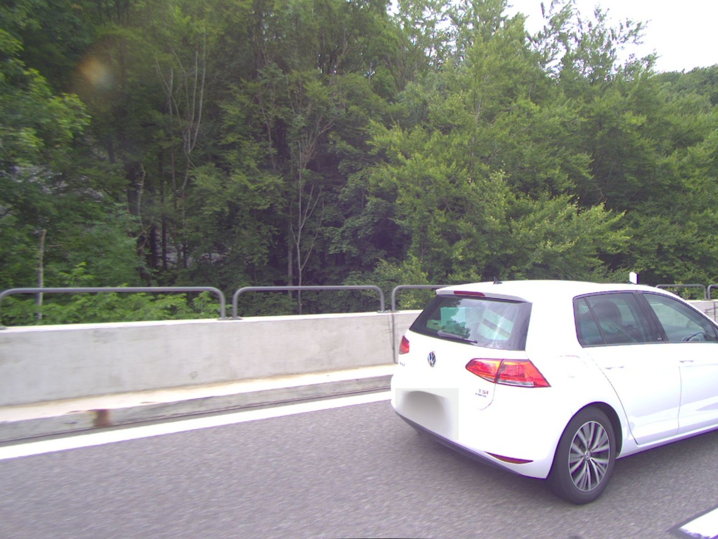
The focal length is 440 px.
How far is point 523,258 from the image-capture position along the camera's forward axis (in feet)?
38.4

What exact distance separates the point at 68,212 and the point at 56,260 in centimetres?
183

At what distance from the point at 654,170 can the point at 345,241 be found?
12961 mm

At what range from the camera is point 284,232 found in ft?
59.4

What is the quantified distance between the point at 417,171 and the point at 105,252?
958cm

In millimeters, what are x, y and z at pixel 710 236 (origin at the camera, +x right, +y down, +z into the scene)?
(13685, -1216, 16427)

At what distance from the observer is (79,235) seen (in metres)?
14.2

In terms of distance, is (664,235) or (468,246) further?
(664,235)

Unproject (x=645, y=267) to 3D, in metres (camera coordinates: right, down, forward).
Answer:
(12.03, -0.06, 17.86)

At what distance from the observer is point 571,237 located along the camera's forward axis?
1213 cm

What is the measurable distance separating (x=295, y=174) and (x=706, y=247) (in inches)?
622

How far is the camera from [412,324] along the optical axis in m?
2.44

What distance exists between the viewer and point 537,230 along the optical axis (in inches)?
444

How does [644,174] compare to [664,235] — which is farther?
[644,174]

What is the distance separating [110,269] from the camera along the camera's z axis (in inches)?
526

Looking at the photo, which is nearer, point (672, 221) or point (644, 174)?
point (672, 221)

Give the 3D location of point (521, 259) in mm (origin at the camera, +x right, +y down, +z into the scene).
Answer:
(4591, -255, 12239)

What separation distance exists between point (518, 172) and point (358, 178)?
5460 mm

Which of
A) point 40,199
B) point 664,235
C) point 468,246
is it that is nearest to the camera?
point 468,246

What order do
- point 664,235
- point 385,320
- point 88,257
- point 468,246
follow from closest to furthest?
point 385,320, point 468,246, point 88,257, point 664,235

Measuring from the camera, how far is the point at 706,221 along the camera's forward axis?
16.9 meters

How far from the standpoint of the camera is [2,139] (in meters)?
11.4

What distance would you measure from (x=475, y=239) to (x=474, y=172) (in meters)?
2.06
